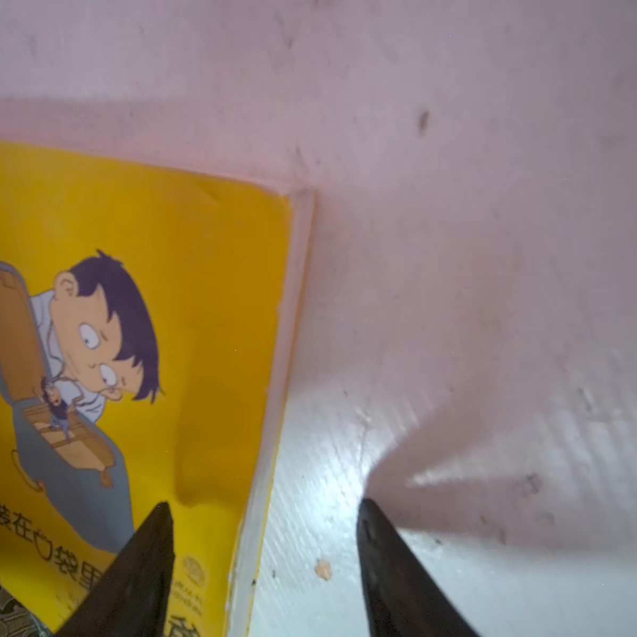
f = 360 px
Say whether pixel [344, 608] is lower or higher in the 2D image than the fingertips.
lower
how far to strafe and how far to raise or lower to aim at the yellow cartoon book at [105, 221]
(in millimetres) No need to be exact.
left 45 / up 67
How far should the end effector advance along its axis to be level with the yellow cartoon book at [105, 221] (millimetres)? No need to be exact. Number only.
33
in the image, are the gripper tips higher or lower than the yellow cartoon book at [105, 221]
lower
